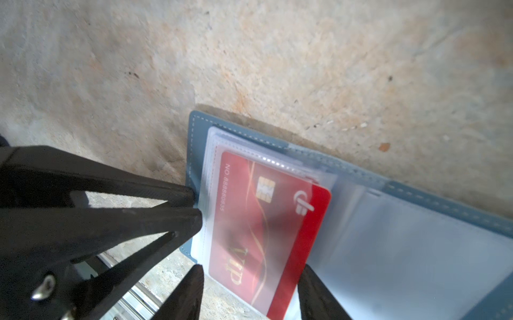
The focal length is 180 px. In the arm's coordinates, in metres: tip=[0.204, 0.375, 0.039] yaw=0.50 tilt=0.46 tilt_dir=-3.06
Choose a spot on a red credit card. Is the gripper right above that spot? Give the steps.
Red credit card: at (271, 207)
Where the gripper would land: (251, 263)
Offset right in the picture: about 0.010 m
Offset up in the picture: about 0.035 m
Picture right, in the arm's axes = (cos(yaw), sin(yaw)) = (cos(0.50), sin(0.50)) = (0.878, 0.479)
Picture up, in the arm's axes = (-sin(yaw), cos(yaw)) = (-0.479, 0.878)
Move = offset right * picture right + offset up * picture up = 0.010 * (0.878, 0.479) + 0.035 * (-0.479, 0.878) = (-0.008, 0.036) m
Target = tip + move = (0.204, 0.375) + (-0.008, 0.036) = (0.196, 0.411) m
Length of the move = sqrt((-0.008)^2 + 0.036^2) = 0.037 m
Lined up (within 0.02 m)? 0.037 >= 0.02, so no
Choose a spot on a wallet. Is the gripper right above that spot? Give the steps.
Wallet: at (412, 256)
Where the gripper would land: (251, 263)
Offset right in the picture: about 0.070 m
Offset up in the picture: about 0.022 m
Picture right, in the arm's axes = (cos(yaw), sin(yaw)) = (cos(0.50), sin(0.50)) = (0.878, 0.479)
Picture up, in the arm's axes = (-sin(yaw), cos(yaw)) = (-0.479, 0.878)
Move = offset right * picture right + offset up * picture up = 0.070 * (0.878, 0.479) + 0.022 * (-0.479, 0.878) = (0.051, 0.053) m
Target = tip + move = (0.204, 0.375) + (0.051, 0.053) = (0.255, 0.428) m
Length of the move = sqrt(0.051^2 + 0.053^2) = 0.074 m
Lined up (within 0.02 m)? 0.074 >= 0.02, so no
